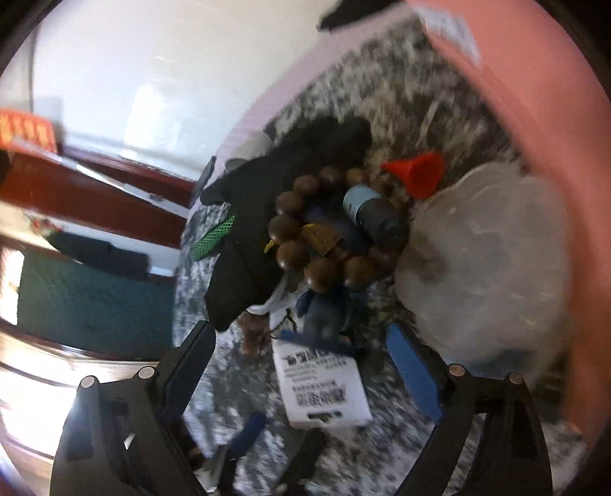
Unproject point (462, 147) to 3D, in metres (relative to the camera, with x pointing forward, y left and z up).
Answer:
(0.119, -0.111, 0.077)

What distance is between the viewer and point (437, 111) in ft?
0.441

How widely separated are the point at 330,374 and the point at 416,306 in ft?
0.288

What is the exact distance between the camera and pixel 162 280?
86.31 inches

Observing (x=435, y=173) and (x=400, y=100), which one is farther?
(x=400, y=100)

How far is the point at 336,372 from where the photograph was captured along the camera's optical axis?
0.163m

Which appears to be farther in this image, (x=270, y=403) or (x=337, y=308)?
(x=270, y=403)

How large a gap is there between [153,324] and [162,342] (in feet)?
0.682

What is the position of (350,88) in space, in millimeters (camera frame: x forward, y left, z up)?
(211, -56, 194)

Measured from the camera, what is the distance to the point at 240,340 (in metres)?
0.269

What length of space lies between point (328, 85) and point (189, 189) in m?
0.851

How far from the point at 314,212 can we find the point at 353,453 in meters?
0.182

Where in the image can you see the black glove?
(244, 244)

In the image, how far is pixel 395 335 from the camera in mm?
96

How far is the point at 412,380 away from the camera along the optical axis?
7.5cm

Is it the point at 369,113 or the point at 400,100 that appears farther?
the point at 369,113

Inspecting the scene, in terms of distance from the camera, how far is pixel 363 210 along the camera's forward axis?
12.1 cm

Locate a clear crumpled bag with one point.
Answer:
(485, 263)

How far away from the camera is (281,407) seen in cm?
19.7

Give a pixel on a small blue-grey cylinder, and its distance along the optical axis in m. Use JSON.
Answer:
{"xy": [372, 216], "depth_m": 0.115}
